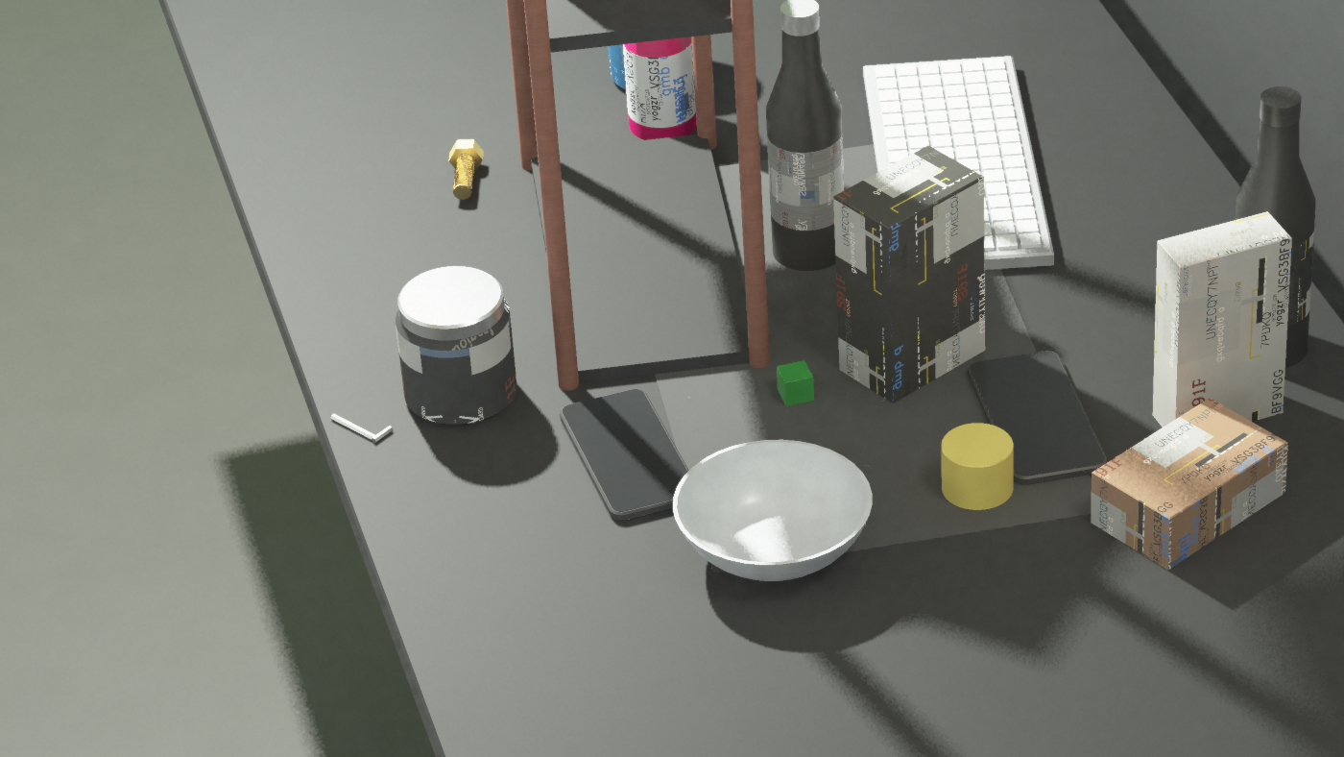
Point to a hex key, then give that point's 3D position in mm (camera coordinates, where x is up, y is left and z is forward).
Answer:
[362, 430], at (-40, 239, 2963)

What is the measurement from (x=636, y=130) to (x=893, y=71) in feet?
0.755

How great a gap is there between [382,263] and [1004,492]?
1.962 feet

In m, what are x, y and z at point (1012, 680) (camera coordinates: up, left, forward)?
(-0.212, -0.239, 2.698)

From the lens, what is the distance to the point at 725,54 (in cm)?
338.0

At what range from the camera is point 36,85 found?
4705 millimetres

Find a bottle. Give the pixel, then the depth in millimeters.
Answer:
[804,146], 3035 millimeters

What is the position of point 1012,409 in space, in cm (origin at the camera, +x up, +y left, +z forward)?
(-2.4, -26.0, 293.3)

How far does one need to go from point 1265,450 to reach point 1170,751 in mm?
288

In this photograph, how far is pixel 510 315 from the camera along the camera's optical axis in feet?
9.714

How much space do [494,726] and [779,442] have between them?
329 millimetres

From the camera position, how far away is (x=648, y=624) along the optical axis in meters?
2.767

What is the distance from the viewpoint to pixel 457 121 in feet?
10.879

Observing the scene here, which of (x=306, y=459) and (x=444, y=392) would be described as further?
(x=306, y=459)

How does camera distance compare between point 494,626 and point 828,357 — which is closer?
point 494,626

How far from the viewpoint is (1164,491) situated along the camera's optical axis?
2780mm

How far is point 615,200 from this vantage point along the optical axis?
10.444ft

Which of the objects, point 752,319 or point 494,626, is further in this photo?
point 752,319

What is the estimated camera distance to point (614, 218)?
3.162 metres
